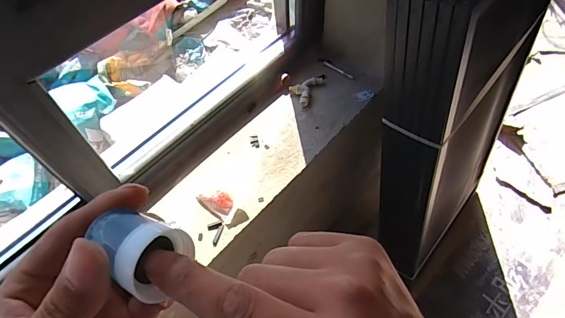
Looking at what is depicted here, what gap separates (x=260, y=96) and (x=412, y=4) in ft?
1.437

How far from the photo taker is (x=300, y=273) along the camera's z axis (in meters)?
0.175

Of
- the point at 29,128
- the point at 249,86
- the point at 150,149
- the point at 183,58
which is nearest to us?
the point at 29,128

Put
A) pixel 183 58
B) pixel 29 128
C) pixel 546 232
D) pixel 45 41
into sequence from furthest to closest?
pixel 183 58, pixel 546 232, pixel 29 128, pixel 45 41

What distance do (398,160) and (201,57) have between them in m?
1.370

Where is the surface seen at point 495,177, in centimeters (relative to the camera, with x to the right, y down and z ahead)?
(88.3, 7.8, 156.7)

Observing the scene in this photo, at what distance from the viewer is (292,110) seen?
0.918m

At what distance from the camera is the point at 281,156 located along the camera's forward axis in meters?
0.853

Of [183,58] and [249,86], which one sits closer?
[249,86]

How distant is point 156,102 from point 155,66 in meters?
0.252

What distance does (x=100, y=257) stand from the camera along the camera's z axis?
156mm

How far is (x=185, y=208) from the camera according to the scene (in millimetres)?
783

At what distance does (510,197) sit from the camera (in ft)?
5.060

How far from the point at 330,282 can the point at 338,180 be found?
1.217m

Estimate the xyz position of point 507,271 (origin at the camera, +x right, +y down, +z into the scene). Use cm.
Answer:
(84.5, 42.4, 142.3)

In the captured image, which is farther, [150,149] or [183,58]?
[183,58]

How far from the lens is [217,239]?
0.761 meters

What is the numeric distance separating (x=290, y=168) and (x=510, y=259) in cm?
111.4

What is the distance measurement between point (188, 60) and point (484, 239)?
1.577m

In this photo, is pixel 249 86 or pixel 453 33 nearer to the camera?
pixel 453 33

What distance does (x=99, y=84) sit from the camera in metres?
1.729

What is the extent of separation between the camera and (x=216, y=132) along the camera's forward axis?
870mm

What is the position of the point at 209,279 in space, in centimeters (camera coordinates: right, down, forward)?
(-3.0, 5.0, 15.6)
